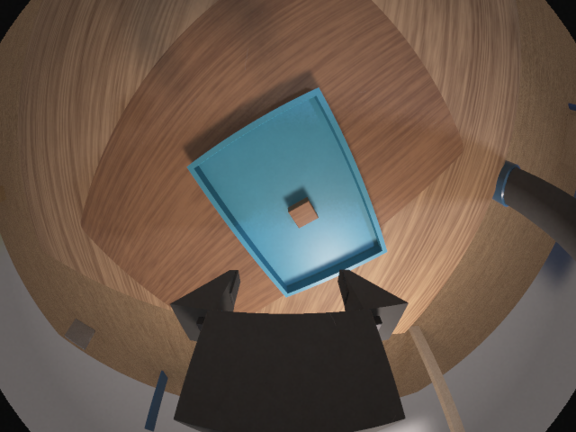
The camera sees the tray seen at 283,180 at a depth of 0.245 meters.
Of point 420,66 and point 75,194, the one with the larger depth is point 75,194.
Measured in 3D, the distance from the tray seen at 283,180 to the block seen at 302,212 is 0.045 meters.
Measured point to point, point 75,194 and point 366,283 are 0.461 meters apart.
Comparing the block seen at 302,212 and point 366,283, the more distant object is the block seen at 302,212.
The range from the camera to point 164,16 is 0.142 meters.
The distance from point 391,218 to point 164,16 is 0.419 meters.
